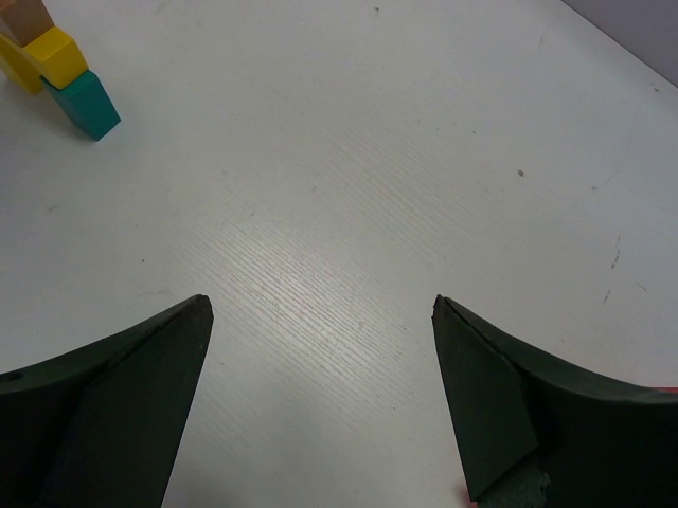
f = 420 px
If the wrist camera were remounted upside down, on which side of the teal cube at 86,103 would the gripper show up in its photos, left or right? left
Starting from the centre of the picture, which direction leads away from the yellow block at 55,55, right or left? right
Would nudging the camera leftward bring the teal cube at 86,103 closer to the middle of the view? yes
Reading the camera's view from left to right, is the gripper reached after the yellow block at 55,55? yes
